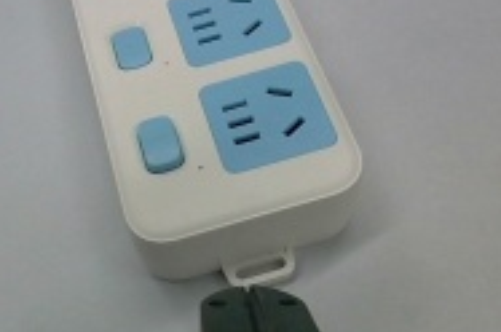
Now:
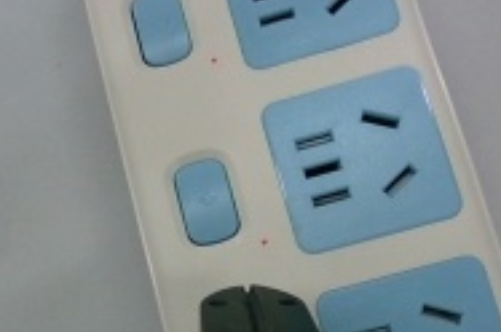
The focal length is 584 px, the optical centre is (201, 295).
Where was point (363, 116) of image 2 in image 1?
[267, 90]
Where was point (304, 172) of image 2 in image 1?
[228, 125]
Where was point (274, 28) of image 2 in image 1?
[207, 45]
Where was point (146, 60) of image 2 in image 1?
[120, 66]
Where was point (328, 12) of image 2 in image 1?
[244, 34]
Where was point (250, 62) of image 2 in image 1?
[191, 63]
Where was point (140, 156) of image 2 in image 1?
[120, 118]
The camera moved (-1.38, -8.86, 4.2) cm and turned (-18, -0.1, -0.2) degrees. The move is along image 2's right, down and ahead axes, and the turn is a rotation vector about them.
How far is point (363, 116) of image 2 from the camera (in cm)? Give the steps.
Match in image 1: (267, 90)
Lens distortion: small
Corrected for the turn = (267, 90) rotated by (18, 0.1, 0.2) degrees = (282, -150)
Shift in y = -150 − 116 = -266 px
Pixels from centre = -150 − 295 = -445 px
Depth = (focal length × move down − pixels from centre × move ahead) ÷ shift = (584 × (-8.86) − (-445) × 4.2) ÷ (-266) = (-5174.24 − (-1869)) ÷ (-266) = -3305.24 ÷ (-266) = 12.4 cm
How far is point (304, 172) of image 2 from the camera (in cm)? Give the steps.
Match in image 1: (228, 125)
Lens distortion: small
Corrected for the turn = (228, 125) rotated by (18, 0.1, 0.2) degrees = (235, -102)
Shift in y = -102 − 172 = -274 px
Pixels from centre = -102 − 295 = -397 px
Depth = (focal length × move down − pixels from centre × move ahead) ÷ shift = (584 × (-8.86) − (-397) × 4.2) ÷ (-274) = (-5174.24 − (-1667.4)) ÷ (-274) = -3506.84 ÷ (-274) = 12.8 cm
